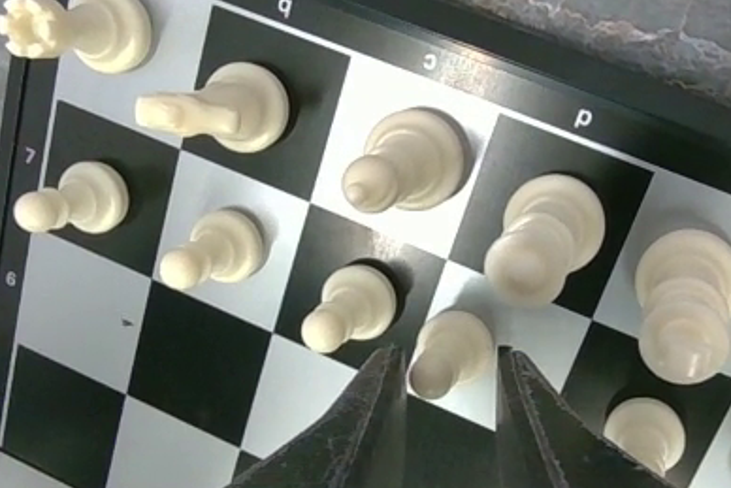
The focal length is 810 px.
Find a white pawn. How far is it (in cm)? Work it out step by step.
Pixel: (451, 345)
Opposite edges: (430, 318), (464, 385)
Size in pixels = √((464 − 430)² + (385 − 318)²) = 75 px
Actual size ≈ 1.6 cm
Distance = focal length × actual size ÷ size in pixels = 810 × 1.6 ÷ 75 = 17.3 cm
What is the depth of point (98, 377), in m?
0.197
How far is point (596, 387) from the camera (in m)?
0.166
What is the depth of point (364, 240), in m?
0.170
